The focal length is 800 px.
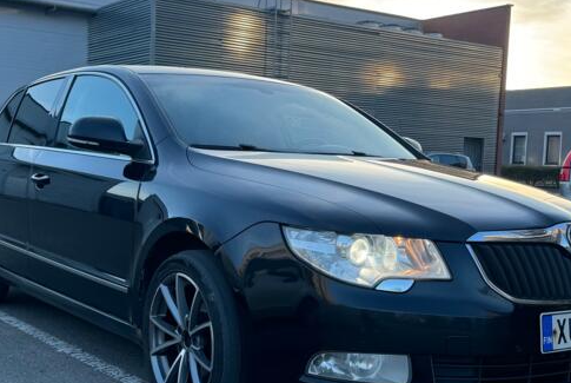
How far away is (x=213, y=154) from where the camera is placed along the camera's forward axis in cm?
370

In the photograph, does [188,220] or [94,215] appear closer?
[188,220]

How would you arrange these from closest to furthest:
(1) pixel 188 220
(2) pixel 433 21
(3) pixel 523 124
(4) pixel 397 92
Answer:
(1) pixel 188 220, (4) pixel 397 92, (2) pixel 433 21, (3) pixel 523 124

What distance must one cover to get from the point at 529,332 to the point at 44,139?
3.17 meters

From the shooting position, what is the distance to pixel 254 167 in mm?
3505

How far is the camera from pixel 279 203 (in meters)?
3.11

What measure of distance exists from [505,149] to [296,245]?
4666 centimetres

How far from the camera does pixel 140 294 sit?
3.69m

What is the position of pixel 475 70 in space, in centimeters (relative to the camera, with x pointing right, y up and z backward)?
(719, 460, -3053)

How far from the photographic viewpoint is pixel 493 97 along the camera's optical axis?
31430 mm

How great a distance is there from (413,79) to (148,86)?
2501 cm

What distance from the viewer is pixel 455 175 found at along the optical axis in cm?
395

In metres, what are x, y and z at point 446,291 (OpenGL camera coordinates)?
(0.57, -0.36, -2.83)

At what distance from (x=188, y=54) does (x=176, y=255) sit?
1931 cm

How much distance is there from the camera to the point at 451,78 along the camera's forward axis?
2974 centimetres

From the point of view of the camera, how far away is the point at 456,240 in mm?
2905

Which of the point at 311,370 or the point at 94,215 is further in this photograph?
the point at 94,215

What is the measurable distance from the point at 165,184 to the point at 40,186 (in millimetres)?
1305

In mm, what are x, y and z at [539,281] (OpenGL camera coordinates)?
(946, -333, -2981)

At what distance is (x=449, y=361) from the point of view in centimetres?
287

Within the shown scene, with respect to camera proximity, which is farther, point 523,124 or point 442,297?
point 523,124

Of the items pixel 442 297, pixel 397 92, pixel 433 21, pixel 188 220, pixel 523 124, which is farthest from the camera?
pixel 523 124

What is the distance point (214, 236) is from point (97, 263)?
1064mm
